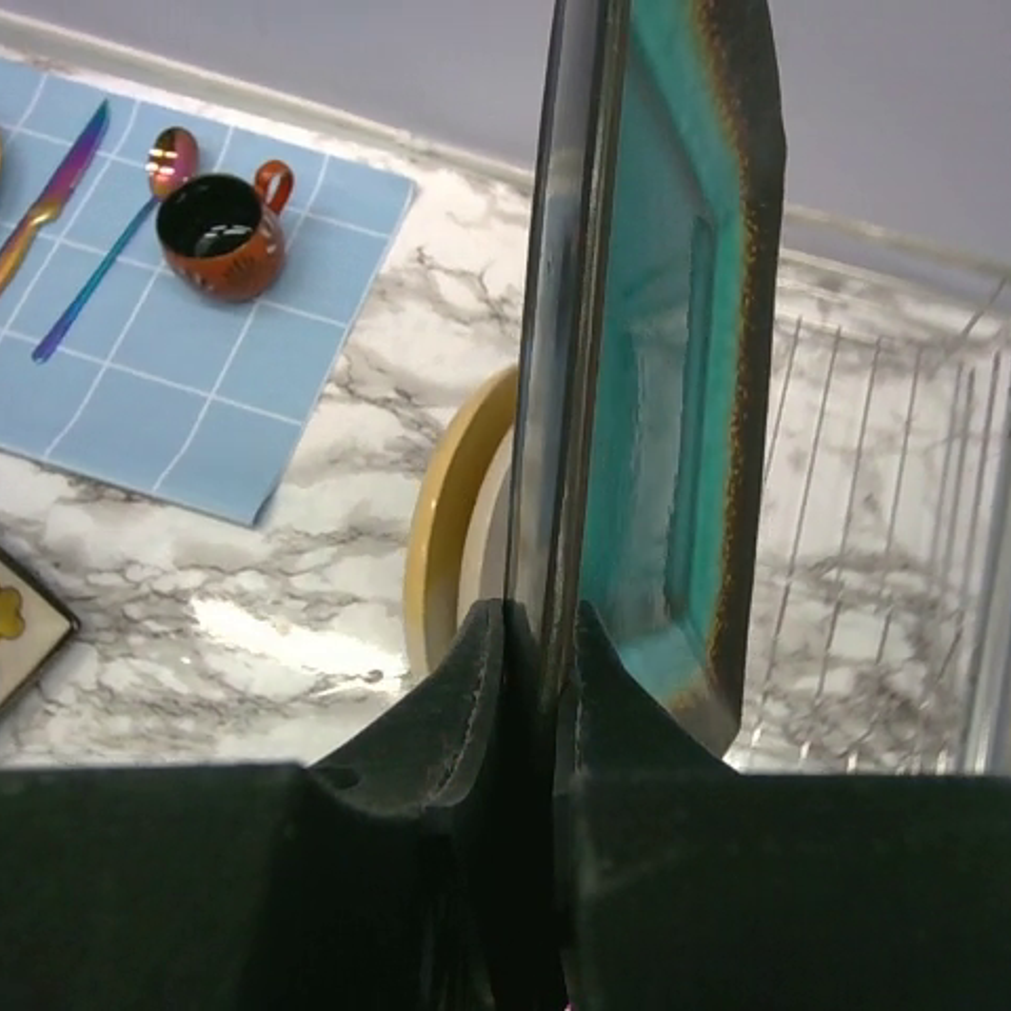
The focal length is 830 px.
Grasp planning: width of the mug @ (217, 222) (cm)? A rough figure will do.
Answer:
8
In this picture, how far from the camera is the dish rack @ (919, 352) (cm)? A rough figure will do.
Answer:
62
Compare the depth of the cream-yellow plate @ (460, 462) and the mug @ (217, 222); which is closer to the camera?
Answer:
cream-yellow plate
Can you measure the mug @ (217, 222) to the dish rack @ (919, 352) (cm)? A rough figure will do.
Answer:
52
